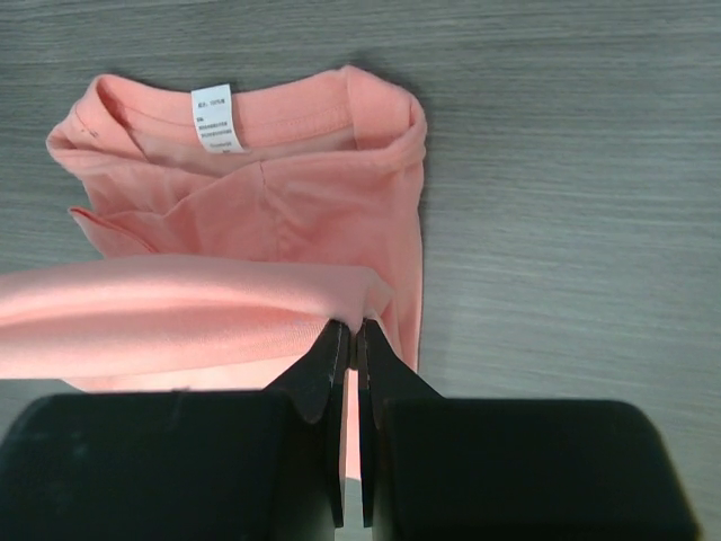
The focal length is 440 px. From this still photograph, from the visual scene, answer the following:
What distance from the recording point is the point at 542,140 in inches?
7.86

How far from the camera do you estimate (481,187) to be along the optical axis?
217mm

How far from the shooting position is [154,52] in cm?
23.6

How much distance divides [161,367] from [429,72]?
17.2 centimetres

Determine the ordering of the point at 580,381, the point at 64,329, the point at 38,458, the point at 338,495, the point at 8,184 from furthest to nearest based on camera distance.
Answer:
the point at 8,184 → the point at 580,381 → the point at 64,329 → the point at 338,495 → the point at 38,458

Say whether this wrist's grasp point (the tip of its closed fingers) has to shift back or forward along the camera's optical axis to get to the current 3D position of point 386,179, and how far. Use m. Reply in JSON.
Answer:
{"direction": "forward", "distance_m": 0.066}

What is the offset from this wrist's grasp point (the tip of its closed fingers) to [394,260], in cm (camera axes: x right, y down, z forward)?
(2.0, -2.3, 8.1)

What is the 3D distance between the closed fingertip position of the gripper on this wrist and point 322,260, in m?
0.099

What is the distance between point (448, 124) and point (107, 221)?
0.214m

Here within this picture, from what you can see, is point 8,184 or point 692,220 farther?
point 8,184

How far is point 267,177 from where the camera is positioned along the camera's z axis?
0.774 ft

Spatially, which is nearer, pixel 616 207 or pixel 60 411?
pixel 60 411

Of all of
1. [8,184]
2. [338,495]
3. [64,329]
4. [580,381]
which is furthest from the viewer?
[8,184]

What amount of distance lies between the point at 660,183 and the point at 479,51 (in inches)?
3.90

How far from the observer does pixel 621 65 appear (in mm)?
179

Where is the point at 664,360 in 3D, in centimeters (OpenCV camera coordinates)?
(15.7, 4.7, 22.7)

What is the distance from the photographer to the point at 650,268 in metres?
0.210

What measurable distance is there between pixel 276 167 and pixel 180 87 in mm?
72

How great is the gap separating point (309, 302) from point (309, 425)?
106 millimetres

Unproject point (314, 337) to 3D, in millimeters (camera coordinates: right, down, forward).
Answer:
(-16, 23, 150)

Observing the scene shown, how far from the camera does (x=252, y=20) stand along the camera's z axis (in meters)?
0.214

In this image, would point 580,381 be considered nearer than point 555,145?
No

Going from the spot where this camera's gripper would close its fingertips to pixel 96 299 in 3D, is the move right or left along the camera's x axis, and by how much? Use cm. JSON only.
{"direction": "left", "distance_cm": 10.9}

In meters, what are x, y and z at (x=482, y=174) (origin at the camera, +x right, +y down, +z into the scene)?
(0.058, -0.046, 0.214)

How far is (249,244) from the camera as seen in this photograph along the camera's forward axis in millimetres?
255

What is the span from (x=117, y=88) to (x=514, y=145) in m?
0.216

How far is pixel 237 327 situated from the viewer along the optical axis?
0.529 ft
